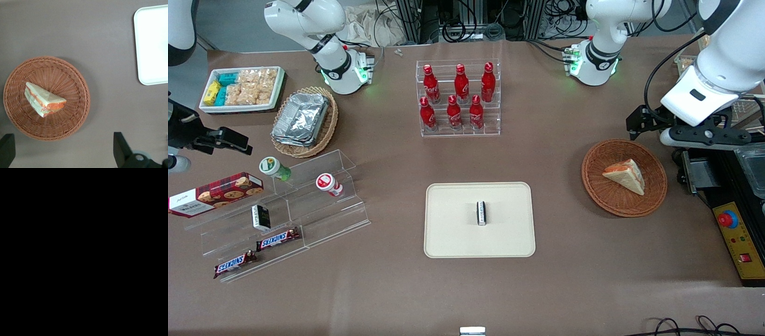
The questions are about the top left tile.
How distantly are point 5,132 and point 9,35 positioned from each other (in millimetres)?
363

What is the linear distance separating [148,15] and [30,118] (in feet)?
1.81

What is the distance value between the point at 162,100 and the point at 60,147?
42.2 cm

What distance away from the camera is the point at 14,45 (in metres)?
0.59

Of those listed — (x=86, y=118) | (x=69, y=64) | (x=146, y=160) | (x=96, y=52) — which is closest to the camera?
(x=146, y=160)

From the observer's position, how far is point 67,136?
0.59 m

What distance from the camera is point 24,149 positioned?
662 millimetres

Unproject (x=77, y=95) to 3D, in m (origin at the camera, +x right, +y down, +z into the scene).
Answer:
(-0.023, 0.040, 0.599)

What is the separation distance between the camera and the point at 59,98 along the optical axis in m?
0.57

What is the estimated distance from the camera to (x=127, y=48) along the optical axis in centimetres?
57.9

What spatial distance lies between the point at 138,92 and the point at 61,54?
0.31 meters

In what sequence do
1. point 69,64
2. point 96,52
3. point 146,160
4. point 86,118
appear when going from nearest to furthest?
1. point 146,160
2. point 69,64
3. point 96,52
4. point 86,118

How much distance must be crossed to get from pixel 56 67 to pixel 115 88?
0.22m

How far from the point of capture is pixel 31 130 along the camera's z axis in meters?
0.60

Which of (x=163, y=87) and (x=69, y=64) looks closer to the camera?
(x=69, y=64)

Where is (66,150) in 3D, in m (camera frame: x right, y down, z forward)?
(-0.069, 0.257, 0.659)

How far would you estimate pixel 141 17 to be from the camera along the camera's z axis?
0.56 meters

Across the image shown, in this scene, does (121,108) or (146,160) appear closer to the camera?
(146,160)

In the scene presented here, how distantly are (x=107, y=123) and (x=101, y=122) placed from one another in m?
0.02

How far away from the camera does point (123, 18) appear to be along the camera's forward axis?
0.56 m

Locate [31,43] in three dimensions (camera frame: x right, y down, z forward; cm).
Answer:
(-18.3, -14.3, 58.5)

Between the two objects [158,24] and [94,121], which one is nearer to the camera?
[158,24]

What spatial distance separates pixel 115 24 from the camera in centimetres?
56.5
